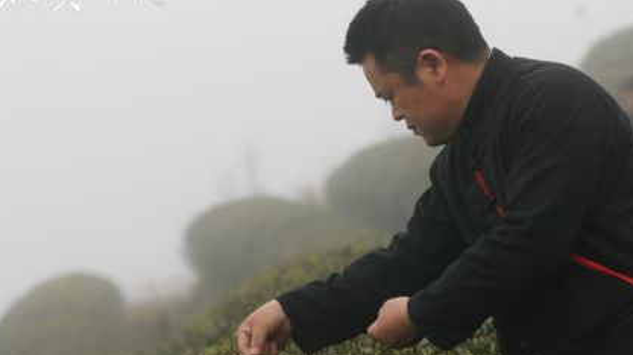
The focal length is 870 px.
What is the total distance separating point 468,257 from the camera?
297cm

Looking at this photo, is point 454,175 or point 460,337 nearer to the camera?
point 460,337

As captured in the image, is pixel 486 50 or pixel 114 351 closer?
pixel 486 50

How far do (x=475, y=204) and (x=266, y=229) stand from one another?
15.6 metres

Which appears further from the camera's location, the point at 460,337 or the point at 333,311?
the point at 333,311

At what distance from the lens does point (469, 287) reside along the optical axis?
116 inches

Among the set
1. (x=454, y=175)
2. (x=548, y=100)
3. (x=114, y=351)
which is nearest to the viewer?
(x=548, y=100)

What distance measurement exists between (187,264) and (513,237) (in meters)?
20.4

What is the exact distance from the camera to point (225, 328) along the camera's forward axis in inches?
296

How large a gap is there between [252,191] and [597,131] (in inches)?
1775

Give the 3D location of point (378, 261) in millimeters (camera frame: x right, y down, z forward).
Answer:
(275, 372, 3831)

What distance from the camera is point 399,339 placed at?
124 inches

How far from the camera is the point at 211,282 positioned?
19954 millimetres

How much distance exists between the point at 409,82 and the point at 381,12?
0.91 feet

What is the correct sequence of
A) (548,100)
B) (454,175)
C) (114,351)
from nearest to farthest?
1. (548,100)
2. (454,175)
3. (114,351)

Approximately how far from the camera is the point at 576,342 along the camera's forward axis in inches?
125

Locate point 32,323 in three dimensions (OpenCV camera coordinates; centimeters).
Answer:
(-559, 289, 1712)

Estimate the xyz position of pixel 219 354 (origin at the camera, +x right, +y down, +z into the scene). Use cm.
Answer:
(-55, 101, 495)

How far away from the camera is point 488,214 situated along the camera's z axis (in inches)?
131

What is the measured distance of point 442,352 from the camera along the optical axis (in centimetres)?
400

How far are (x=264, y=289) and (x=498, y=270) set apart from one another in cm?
595

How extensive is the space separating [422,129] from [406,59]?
32cm

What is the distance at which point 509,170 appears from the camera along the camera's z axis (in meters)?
3.18
